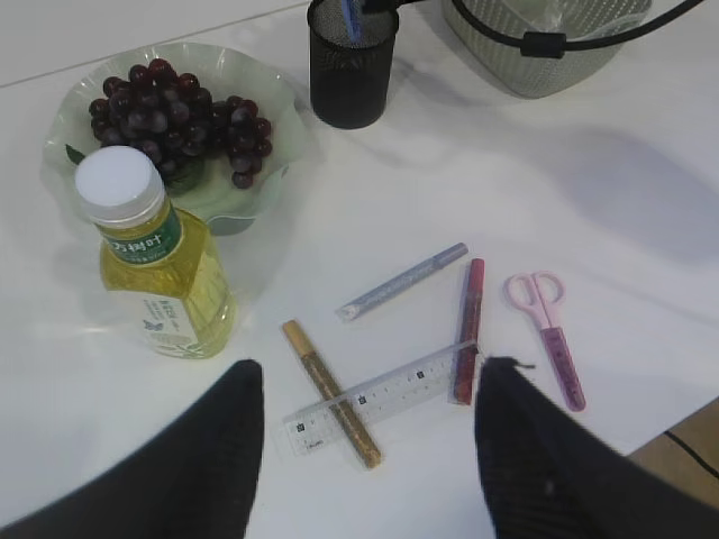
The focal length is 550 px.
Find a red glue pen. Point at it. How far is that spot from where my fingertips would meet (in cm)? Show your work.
Where the fingertips would meet: pixel (370, 395), depth: about 12.0 cm
Red glue pen: pixel (467, 330), depth: about 46.0 cm
Forward = object depth - fingertip depth = 46.0 - 12.0 = 34.0 cm
Right of the fingertips: about 8.7 cm
Down from the fingertips: about 3.5 cm
Distance = sqrt(forward^2 + right^2 + down^2) = sqrt(34.0^2 + 8.7^2 + 3.5^2) = 35.3 cm
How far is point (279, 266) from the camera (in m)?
0.486
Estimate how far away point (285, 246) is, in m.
0.496
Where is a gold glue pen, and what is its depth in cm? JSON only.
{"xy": [333, 393], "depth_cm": 43.0}
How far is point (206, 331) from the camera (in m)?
0.400
